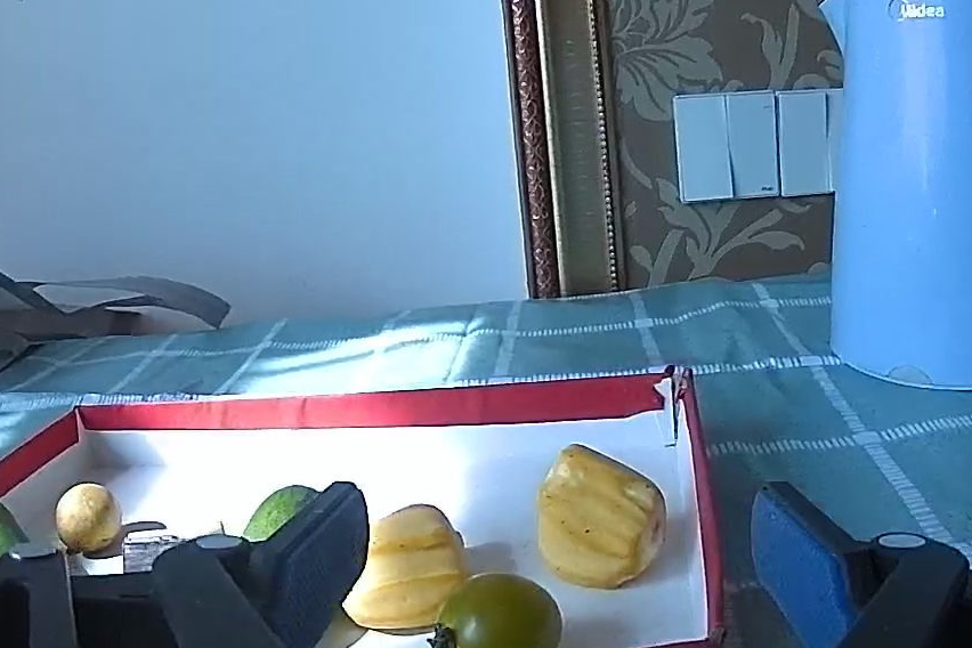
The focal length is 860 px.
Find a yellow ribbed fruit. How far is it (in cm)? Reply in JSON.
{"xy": [598, 509], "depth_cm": 27.4}
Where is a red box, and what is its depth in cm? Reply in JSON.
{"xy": [484, 447], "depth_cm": 38.1}
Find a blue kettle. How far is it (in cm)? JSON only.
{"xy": [965, 246], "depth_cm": 40.9}
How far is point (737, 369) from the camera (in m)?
0.48
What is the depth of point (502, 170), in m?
0.73
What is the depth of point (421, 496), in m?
0.35
